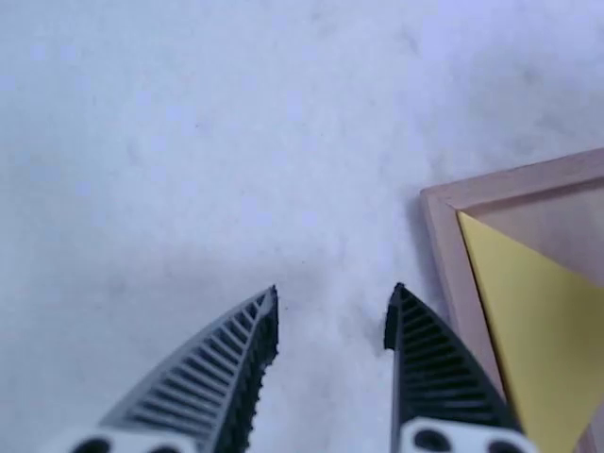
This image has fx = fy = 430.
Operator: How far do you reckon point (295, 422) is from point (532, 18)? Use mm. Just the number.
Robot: 161
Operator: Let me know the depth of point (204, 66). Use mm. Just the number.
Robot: 156
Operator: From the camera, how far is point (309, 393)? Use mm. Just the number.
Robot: 149
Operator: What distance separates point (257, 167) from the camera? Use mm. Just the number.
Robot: 153
